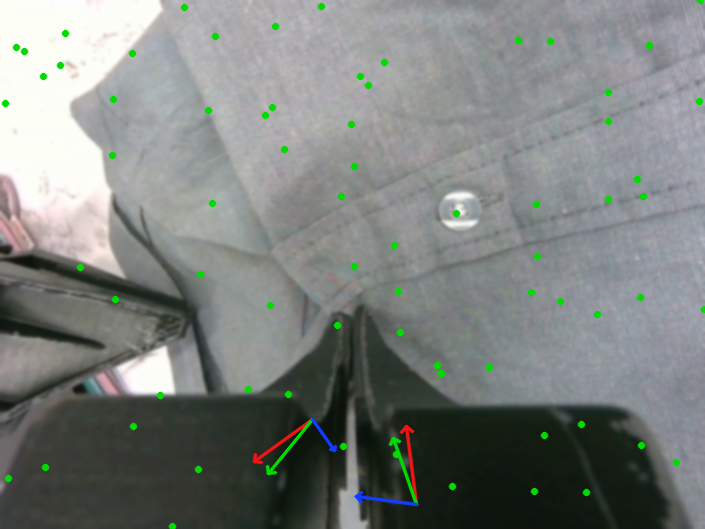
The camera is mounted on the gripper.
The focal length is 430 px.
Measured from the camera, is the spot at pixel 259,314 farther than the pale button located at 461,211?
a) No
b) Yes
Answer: b)
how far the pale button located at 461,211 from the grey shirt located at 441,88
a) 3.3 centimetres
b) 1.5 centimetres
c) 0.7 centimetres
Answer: a)
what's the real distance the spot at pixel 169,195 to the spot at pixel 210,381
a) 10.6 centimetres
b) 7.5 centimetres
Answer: a)
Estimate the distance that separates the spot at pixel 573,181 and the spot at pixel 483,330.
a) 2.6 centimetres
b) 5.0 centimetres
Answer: b)
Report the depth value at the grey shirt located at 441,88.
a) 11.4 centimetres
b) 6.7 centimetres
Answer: a)
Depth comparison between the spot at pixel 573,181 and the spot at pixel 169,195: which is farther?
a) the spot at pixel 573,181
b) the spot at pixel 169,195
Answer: b)
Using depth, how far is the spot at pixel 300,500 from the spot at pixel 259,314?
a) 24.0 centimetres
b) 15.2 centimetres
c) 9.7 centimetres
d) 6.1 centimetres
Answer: b)
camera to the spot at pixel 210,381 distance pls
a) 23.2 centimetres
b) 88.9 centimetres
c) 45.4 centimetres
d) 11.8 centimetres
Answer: a)
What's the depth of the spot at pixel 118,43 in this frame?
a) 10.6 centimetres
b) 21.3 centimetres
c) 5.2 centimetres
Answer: b)
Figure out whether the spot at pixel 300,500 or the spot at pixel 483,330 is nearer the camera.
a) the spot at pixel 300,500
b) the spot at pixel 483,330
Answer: a)
